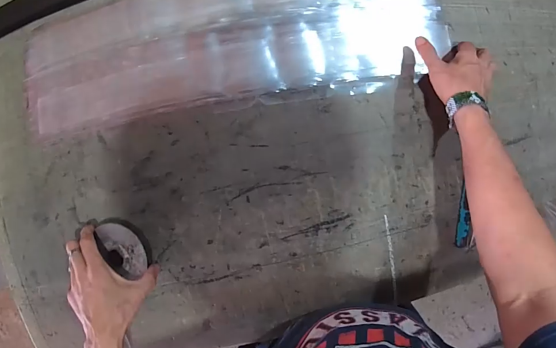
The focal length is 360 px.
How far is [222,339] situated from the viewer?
1.587ft

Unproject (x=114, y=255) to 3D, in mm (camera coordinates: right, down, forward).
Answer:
(-229, 109, 443)

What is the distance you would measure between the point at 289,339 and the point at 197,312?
15.2 centimetres

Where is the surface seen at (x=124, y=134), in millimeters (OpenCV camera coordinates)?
(-216, -55, 459)

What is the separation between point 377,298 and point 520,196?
270mm

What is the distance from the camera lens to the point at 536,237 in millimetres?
283

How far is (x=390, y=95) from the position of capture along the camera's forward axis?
479 millimetres

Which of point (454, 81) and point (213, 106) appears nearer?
point (454, 81)

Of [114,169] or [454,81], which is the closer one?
[454,81]

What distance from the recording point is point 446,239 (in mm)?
499

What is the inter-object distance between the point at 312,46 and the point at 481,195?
29.3cm

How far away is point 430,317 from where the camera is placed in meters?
1.337

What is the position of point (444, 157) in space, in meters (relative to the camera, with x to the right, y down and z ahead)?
(0.249, -0.026, 0.491)

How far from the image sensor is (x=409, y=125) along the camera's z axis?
1.594 ft

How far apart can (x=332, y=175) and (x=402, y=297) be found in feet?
0.722

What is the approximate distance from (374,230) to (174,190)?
287 mm

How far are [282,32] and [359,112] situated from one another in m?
0.155

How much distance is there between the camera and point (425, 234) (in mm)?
497

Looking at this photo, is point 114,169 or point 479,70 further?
point 114,169

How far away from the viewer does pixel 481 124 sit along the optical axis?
0.353 meters

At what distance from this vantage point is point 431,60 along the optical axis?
41.9cm
